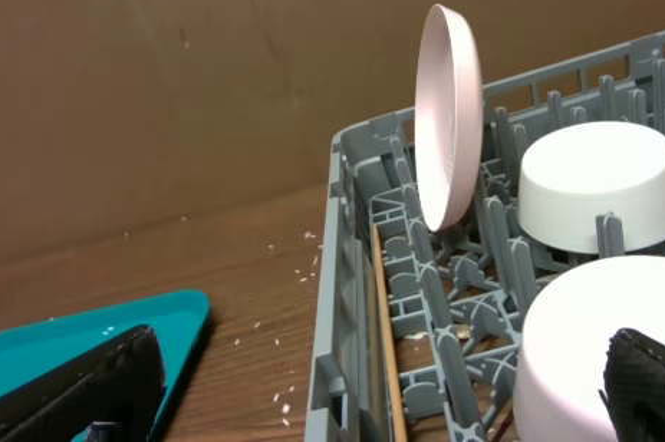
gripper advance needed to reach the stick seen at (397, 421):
104 millimeters
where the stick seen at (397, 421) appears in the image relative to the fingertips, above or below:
below
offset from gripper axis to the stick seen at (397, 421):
7 millimeters right; 152 millimeters down
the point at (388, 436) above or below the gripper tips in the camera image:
below
